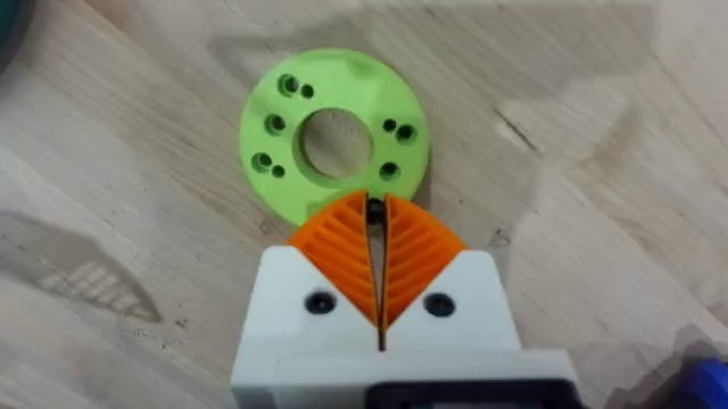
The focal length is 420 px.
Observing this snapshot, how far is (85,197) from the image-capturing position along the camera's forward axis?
22.5 cm

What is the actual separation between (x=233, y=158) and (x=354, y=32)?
0.088m

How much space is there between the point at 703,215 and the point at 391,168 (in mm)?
166

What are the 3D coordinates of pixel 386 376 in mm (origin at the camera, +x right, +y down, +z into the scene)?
(4, 44, 103)

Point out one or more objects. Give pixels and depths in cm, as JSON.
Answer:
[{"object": "green disc", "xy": [280, 135], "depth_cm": 19.1}]

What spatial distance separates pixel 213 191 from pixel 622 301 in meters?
0.234

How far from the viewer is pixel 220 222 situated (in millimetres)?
226

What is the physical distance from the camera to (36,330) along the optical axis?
0.253 m

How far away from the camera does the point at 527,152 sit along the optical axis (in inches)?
8.28

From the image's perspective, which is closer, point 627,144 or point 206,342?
point 627,144

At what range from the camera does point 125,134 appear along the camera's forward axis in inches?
8.41

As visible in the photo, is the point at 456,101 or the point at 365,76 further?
the point at 456,101

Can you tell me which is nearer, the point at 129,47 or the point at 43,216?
the point at 129,47

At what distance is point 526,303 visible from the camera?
235 mm

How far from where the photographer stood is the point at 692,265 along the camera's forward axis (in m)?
0.226

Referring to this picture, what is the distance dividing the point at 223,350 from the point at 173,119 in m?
0.139

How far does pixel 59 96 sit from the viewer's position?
20.9 centimetres

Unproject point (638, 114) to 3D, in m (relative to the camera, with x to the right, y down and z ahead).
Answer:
(0.132, -0.042, 0.203)
